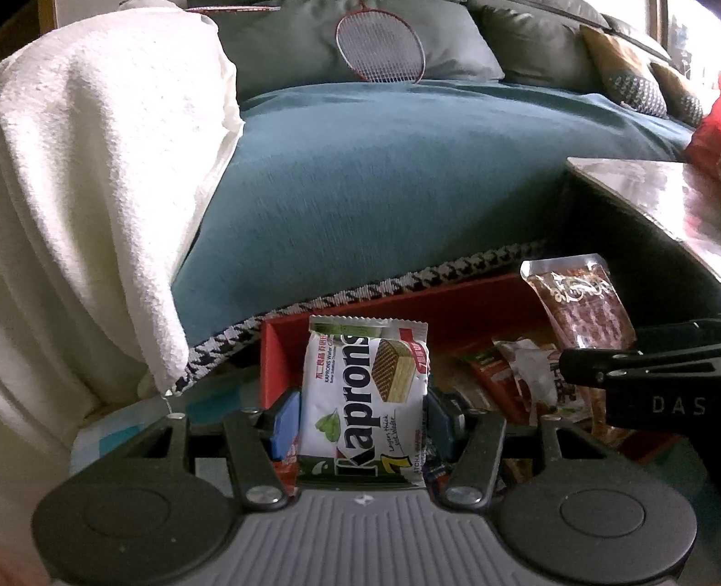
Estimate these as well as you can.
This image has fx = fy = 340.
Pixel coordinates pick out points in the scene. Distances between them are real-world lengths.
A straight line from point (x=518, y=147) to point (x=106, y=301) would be 36.7 cm long.
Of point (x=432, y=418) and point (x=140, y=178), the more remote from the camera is point (x=140, y=178).
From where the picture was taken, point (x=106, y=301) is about 18.7 cm away.
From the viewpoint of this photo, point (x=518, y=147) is 28.0 cm away.
